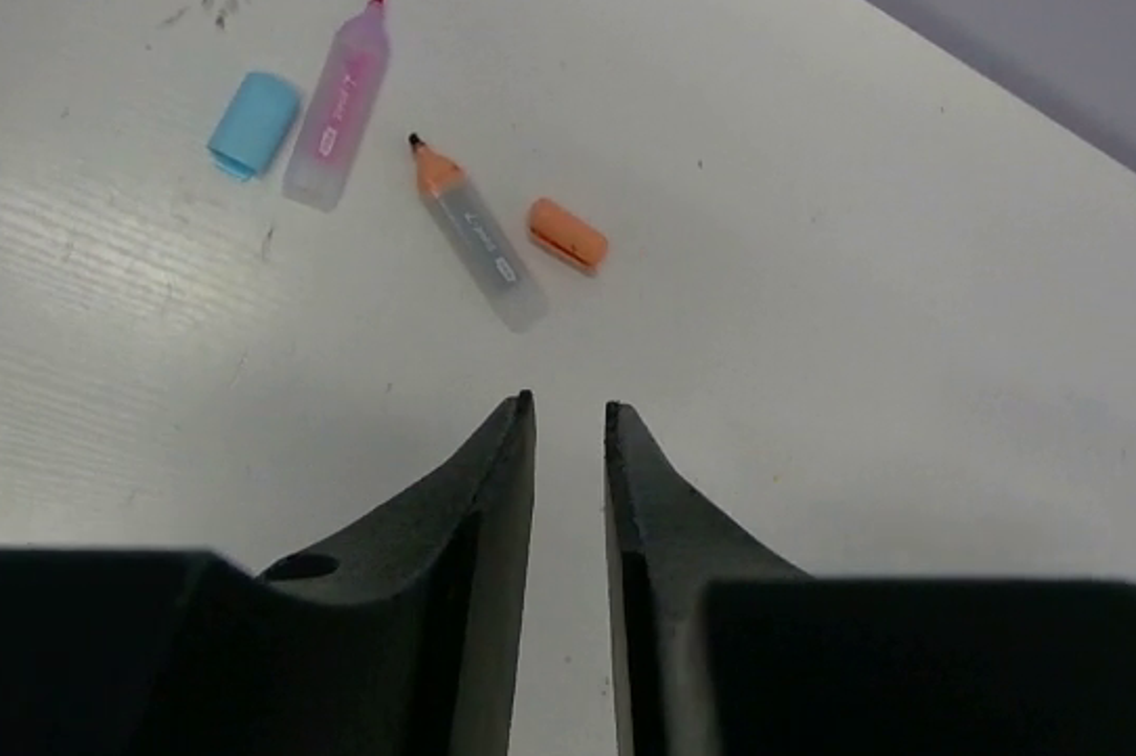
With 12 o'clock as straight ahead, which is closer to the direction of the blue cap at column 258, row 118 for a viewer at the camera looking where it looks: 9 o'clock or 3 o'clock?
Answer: 9 o'clock
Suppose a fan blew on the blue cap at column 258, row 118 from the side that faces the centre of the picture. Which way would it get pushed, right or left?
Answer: left
